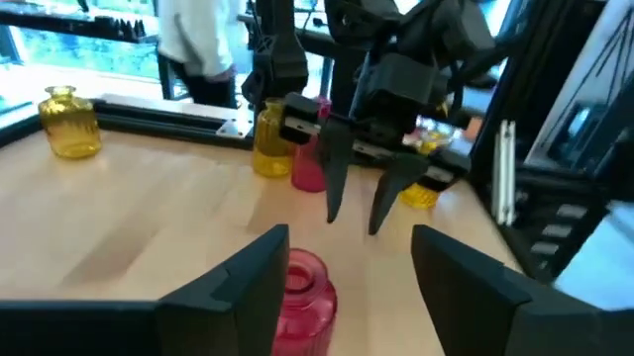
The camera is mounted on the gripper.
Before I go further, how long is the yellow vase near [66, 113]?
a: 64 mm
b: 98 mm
b
